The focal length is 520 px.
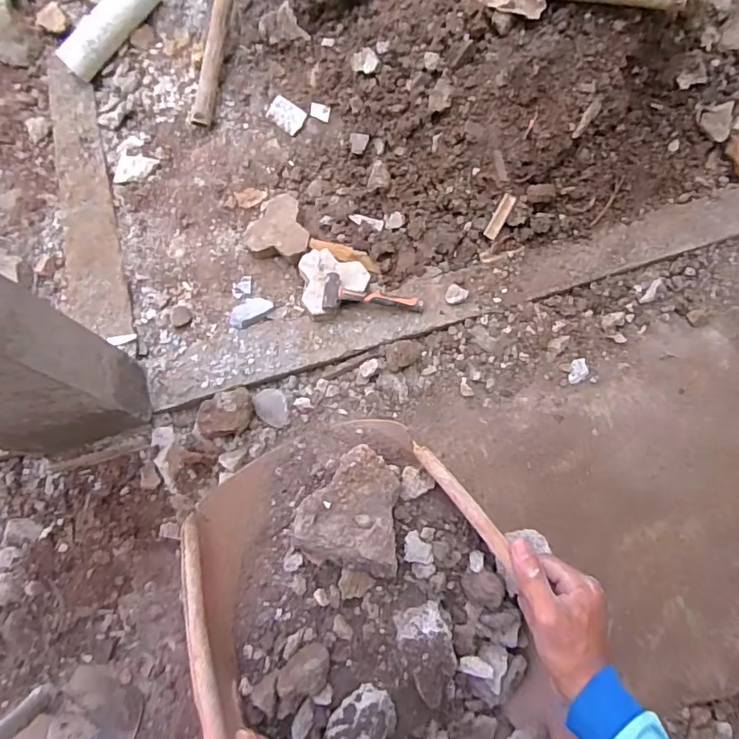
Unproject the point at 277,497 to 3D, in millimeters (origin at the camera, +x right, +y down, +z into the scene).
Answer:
(-92, 129, 553)

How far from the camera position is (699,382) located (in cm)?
140.8

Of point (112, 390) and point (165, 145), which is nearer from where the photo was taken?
point (112, 390)

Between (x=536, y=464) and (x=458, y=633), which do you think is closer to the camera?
(x=458, y=633)

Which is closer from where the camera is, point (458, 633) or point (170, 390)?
point (458, 633)

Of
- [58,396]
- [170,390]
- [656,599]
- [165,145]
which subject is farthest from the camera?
[165,145]

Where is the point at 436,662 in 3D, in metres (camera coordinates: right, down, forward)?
(0.063, 0.269, 0.497)

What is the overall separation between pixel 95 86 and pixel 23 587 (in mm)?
1600

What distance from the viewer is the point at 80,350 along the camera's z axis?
3.905 feet

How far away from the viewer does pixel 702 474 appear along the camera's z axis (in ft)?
4.44

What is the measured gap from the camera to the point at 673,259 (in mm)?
1484

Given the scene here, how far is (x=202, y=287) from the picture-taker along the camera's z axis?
5.288 feet

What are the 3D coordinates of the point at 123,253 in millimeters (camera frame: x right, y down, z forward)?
(-761, -367, 1671)

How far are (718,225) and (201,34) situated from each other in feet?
5.93

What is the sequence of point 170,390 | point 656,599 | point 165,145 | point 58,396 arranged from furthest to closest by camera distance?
1. point 165,145
2. point 170,390
3. point 656,599
4. point 58,396

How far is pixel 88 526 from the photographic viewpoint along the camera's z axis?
137.1cm

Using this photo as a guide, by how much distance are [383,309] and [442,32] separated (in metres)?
0.77

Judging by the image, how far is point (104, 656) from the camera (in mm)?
1366

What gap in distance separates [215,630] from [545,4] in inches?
62.04

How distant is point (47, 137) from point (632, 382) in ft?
6.83

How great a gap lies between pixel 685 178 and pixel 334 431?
152.8 centimetres

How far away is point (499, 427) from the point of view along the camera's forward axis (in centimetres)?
143.8

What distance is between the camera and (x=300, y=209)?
1.60 metres
